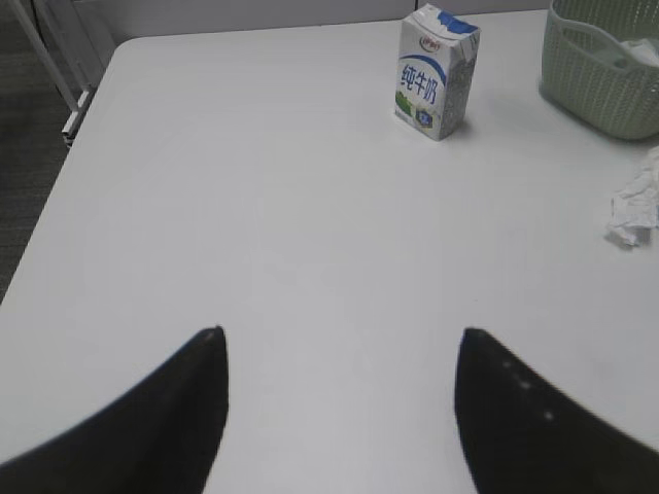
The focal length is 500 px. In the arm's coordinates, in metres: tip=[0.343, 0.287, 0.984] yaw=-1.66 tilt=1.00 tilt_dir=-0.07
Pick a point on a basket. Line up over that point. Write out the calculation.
Basket: pixel (591, 74)
Where the gripper would land: below the image
Offset right in the image ≈ 0.225 m
Offset up in the image ≈ 0.346 m
Image right, in the arm's axes = (cos(yaw), sin(yaw)) = (cos(-1.66), sin(-1.66)) = (-0.089, -0.996)
Image up, in the arm's axes = (-sin(yaw), cos(yaw)) = (0.996, -0.089)
Move = offset right · image right + offset up · image up = 0.225 · (-0.089, -0.996) + 0.346 · (0.996, -0.089) = (0.325, -0.255) m
Target = tip + move = (0.343, 0.287) + (0.325, -0.255) = (0.668, 0.032) m
Length of the move = √(0.325² + (-0.255)²) = 0.413 m
Already lined up (within 0.02 m)? 0.413 ≥ 0.02, so no
